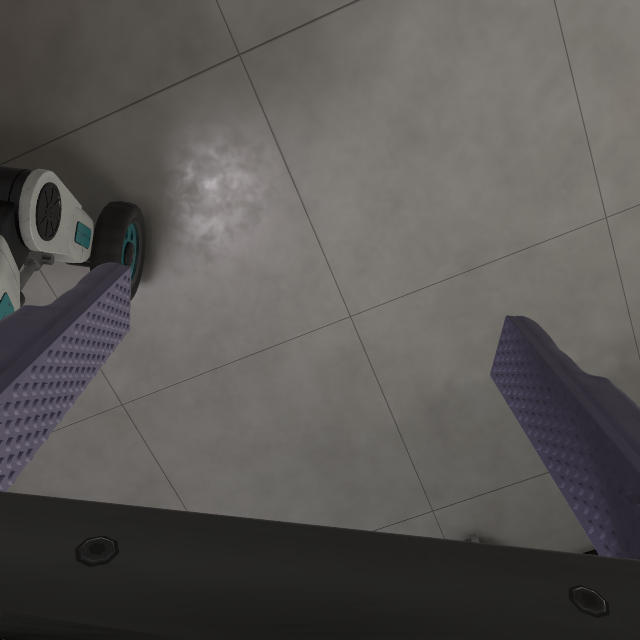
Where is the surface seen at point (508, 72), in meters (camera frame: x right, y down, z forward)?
(0.377, -0.495, 1.190)

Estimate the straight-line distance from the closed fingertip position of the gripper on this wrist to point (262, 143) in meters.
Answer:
1.098

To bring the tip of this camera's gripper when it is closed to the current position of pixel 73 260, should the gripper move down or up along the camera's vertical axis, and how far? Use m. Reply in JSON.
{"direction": "up", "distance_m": 0.102}

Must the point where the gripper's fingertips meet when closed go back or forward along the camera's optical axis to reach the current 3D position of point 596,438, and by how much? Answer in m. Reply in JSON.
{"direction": "back", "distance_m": 0.069}

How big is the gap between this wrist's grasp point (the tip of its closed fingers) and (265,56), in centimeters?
110.4

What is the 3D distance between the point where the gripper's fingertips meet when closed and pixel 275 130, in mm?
1095

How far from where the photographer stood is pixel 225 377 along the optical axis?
1432 millimetres

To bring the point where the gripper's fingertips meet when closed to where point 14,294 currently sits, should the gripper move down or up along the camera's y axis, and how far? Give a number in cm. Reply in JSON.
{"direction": "up", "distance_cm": 3.4}

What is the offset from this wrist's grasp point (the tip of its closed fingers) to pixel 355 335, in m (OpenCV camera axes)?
(0.084, 0.036, 1.187)

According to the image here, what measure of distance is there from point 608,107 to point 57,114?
1124 millimetres

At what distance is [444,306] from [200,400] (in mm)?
628

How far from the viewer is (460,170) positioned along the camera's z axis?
126.0cm

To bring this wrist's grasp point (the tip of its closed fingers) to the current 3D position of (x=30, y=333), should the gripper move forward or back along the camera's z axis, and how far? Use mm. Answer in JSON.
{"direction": "back", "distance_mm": 68}

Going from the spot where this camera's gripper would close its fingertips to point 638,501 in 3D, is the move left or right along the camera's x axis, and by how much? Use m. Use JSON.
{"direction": "right", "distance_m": 0.066}

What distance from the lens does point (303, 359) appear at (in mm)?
1417

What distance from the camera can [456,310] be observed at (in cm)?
137.5

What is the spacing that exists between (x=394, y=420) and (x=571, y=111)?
79.7 cm

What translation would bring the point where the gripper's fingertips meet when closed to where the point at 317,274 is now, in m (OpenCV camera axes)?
(-0.005, -0.103, 1.132)

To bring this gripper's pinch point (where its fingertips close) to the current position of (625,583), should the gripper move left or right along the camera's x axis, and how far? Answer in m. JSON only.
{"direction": "right", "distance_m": 0.040}

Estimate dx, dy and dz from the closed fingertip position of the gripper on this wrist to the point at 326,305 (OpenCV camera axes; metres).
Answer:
(0.016, -0.034, 1.159)
